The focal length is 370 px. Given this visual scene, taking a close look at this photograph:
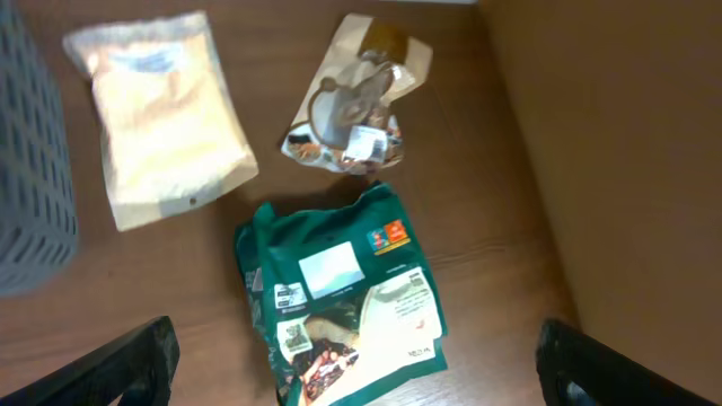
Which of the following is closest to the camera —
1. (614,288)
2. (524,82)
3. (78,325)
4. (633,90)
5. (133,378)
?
(133,378)

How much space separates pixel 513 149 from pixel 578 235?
0.16 metres

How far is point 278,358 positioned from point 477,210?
13.66 inches

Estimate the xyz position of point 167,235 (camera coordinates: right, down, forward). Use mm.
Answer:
(-206, 36, 395)

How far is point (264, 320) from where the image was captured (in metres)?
0.34

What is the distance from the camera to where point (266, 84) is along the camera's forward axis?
0.47 m

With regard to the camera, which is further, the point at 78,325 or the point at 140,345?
the point at 78,325

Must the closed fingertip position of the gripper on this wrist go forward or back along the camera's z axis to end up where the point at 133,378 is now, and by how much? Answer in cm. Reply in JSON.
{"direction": "back", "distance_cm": 1.7}

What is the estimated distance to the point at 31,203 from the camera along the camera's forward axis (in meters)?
0.23

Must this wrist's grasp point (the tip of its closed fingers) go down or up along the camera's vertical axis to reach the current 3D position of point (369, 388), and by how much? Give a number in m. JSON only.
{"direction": "down", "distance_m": 0.162}

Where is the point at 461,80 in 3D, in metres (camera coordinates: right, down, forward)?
(0.168, -0.196, 0.589)

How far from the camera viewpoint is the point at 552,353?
0.09 m

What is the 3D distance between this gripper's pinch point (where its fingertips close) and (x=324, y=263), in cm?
30.1

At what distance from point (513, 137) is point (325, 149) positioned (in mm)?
325

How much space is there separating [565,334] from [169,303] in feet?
1.29

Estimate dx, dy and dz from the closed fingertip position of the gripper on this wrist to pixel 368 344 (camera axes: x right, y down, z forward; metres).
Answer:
(0.011, 0.105, 0.264)

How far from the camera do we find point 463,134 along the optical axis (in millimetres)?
564

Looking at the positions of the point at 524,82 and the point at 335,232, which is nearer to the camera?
the point at 335,232

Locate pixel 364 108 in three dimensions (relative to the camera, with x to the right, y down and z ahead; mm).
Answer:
(9, -119, 468)

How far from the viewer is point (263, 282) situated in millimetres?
344

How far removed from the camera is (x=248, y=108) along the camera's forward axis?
45.8 cm

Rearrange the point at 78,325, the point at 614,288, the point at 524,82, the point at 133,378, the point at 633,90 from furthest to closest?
the point at 524,82, the point at 614,288, the point at 633,90, the point at 78,325, the point at 133,378

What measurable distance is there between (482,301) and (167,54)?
0.51 meters

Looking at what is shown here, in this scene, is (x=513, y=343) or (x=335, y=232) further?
(x=513, y=343)

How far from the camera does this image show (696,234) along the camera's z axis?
0.41m

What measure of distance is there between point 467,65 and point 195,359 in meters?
0.57

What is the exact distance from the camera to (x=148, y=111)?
1.315 ft
